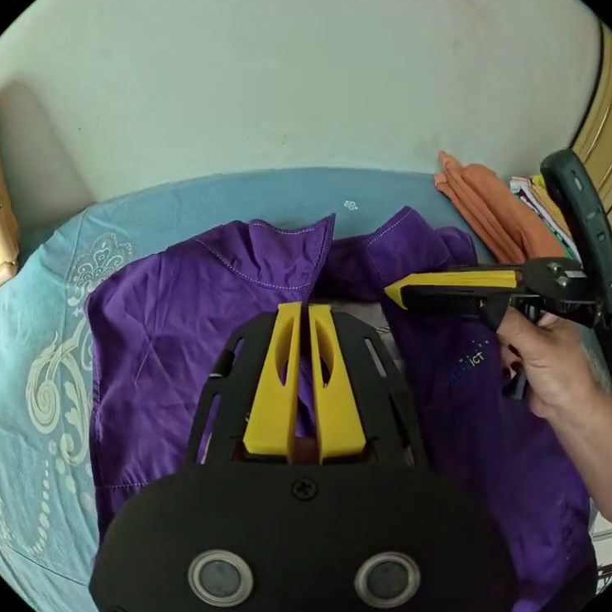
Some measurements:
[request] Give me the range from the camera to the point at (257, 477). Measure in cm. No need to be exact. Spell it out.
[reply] five centimetres
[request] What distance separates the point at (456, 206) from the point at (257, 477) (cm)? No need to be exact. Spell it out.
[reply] fifty-eight centimetres
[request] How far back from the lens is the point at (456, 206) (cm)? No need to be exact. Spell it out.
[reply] forty-three centimetres
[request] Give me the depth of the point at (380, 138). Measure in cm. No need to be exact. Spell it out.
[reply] forty-three centimetres
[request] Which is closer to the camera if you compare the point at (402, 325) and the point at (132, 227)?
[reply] the point at (402, 325)
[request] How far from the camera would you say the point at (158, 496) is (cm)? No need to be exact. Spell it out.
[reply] four centimetres
